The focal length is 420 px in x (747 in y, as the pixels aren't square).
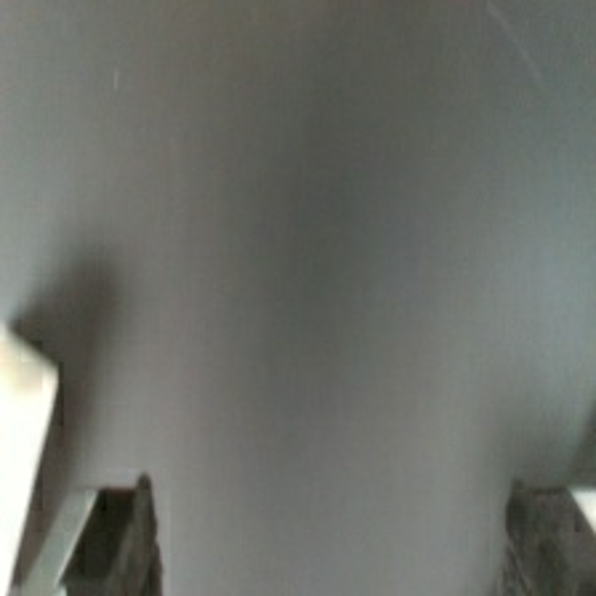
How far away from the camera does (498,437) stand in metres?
0.158

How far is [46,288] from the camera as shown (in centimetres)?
14.3

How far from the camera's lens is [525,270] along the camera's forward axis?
0.158m

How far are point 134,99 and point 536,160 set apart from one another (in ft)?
0.481

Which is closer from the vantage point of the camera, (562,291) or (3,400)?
(3,400)

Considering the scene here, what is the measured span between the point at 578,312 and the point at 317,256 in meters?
0.100

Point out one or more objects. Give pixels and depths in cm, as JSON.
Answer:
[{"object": "dark table", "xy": [320, 240], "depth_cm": 15.2}]

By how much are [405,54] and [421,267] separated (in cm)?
4.4

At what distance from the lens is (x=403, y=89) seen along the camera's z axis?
154 mm

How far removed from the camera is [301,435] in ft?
0.498

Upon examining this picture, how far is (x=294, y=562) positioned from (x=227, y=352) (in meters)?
0.049

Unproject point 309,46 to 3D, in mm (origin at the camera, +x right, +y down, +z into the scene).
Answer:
(3, -50, 151)

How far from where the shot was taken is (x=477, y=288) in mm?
157

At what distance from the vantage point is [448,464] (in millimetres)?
157

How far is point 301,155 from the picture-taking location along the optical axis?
0.496 ft

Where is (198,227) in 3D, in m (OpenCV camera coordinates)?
(-0.037, -0.013, 0.148)
